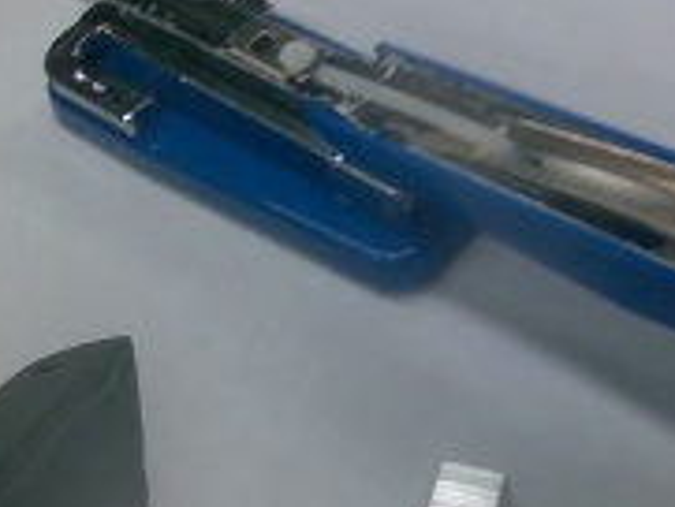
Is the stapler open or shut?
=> Open
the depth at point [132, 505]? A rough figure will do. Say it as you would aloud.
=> Nine centimetres.
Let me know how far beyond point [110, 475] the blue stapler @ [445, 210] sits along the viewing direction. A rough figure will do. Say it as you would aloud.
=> Eight centimetres.
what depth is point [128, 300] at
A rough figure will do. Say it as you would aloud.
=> Nineteen centimetres.
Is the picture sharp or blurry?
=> Somewhat blurry
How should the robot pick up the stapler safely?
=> Grip its body, away from moving parts
